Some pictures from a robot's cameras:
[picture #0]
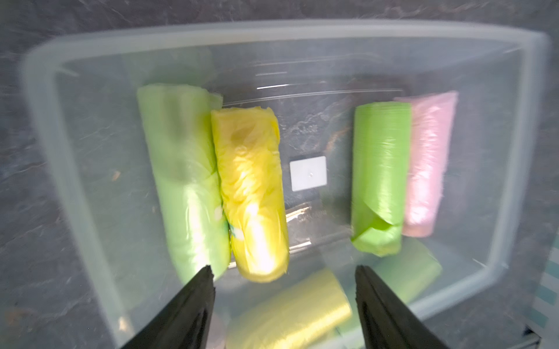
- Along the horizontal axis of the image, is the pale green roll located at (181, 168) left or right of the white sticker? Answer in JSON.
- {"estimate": "left"}
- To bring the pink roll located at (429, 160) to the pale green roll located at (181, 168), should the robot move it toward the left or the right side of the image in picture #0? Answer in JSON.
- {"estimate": "left"}
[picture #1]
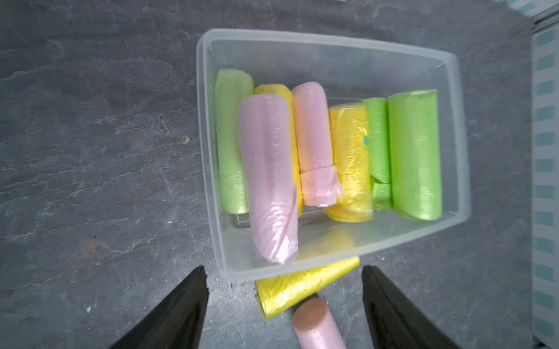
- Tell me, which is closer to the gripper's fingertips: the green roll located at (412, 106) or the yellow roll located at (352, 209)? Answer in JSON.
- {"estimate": "yellow roll"}
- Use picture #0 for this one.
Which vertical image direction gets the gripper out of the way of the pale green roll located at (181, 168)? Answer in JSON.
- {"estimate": "down"}
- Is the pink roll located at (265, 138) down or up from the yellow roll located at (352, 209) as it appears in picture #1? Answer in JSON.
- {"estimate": "up"}
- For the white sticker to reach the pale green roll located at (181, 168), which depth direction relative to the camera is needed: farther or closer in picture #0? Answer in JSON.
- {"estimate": "closer"}
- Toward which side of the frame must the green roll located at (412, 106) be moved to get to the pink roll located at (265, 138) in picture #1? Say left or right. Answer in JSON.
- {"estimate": "left"}
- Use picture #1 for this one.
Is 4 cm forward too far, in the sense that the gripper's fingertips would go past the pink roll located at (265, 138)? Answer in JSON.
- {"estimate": false}
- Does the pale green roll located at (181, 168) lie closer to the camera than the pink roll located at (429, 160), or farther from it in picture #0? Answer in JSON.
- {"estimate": "closer"}
